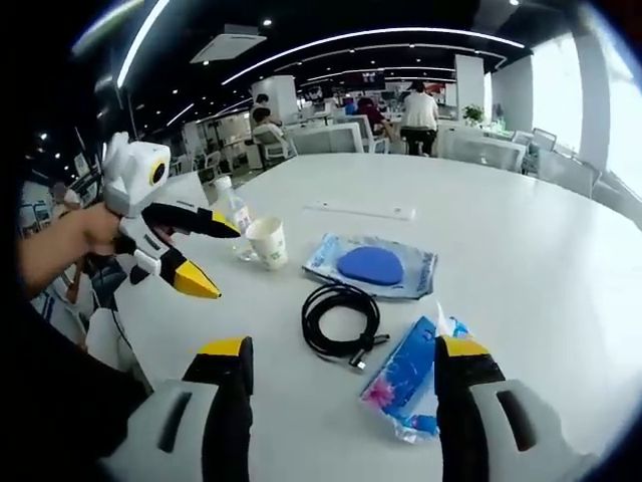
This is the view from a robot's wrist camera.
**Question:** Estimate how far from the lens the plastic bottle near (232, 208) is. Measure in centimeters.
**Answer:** 36.7 centimeters

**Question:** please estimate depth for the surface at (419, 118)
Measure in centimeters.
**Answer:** 204.6 centimeters

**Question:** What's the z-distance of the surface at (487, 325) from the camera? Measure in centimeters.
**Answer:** 23.8 centimeters

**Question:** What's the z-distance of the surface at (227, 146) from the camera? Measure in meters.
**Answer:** 3.951 meters

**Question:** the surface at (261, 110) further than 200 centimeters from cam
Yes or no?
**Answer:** Yes

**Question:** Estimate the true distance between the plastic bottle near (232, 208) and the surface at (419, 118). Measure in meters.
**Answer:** 2.468 meters

